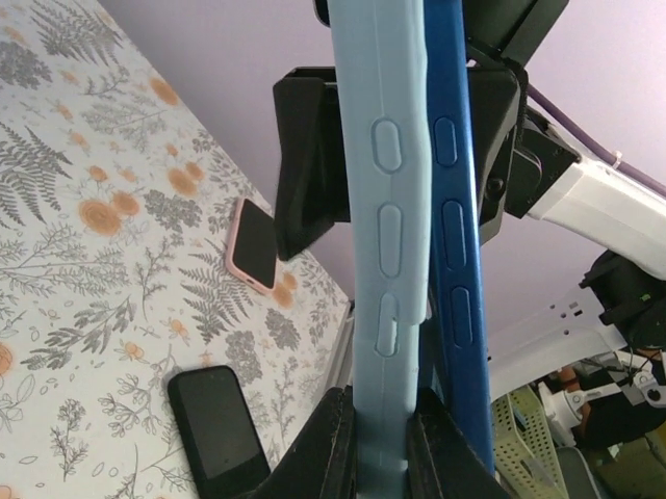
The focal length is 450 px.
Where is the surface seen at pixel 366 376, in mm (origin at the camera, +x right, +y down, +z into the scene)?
(6, 22, 77)

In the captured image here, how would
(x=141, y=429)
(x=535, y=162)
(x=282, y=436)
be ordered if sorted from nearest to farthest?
(x=535, y=162)
(x=141, y=429)
(x=282, y=436)

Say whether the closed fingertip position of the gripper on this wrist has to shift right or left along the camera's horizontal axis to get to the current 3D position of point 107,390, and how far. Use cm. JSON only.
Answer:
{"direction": "left", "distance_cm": 18.9}

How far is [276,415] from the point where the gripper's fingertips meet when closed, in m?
0.437

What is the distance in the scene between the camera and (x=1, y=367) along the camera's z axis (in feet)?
1.069

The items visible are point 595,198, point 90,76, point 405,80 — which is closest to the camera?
point 405,80

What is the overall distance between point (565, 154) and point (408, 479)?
0.259 meters

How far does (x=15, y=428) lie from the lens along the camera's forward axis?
0.312 metres

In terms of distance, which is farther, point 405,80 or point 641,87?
point 641,87

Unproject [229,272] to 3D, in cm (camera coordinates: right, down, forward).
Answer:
(-12.6, 2.9, 57.0)

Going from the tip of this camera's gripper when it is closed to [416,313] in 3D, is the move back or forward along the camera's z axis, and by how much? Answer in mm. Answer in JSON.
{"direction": "back", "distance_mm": 23}

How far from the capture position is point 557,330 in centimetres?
45.1

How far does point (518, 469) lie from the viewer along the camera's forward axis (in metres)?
0.852

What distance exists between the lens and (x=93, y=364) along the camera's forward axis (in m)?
0.375

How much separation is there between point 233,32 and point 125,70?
0.172 m

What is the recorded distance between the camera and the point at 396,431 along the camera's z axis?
0.078 meters

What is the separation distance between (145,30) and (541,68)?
60.8 centimetres

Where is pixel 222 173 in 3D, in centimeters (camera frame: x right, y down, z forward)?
(-16.2, -11.3, 68.3)

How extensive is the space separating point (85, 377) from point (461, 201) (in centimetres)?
37.2

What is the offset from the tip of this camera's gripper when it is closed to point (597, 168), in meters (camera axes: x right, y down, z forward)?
(0.173, -0.090, 0.201)

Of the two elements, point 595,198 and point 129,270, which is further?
point 129,270

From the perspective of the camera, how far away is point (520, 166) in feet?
0.859

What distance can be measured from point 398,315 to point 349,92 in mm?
35

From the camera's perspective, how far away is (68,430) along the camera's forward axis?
1.100 ft

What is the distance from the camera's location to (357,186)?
0.065 m

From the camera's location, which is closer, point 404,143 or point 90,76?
point 404,143

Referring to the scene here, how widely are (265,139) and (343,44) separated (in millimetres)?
727
